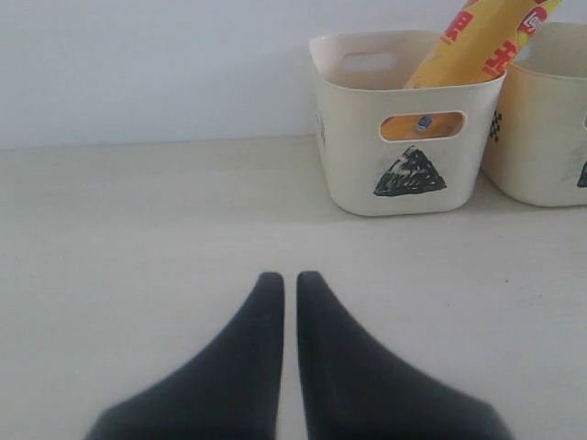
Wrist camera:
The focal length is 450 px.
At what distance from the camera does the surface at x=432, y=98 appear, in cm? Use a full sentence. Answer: The camera sees the surface at x=432, y=98 at a depth of 40.5 centimetres.
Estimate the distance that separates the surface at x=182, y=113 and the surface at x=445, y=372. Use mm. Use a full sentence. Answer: Measured in 3D, the distance from the surface at x=182, y=113 to the surface at x=445, y=372 is 503 millimetres.
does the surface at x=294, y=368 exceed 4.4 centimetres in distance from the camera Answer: Yep.
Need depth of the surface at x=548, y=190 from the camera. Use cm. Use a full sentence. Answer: The surface at x=548, y=190 appears at a camera distance of 46.9 centimetres.
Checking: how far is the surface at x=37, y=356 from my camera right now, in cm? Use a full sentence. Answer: The estimated depth of the surface at x=37, y=356 from the camera is 34.4 centimetres.
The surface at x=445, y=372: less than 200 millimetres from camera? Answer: Nope.
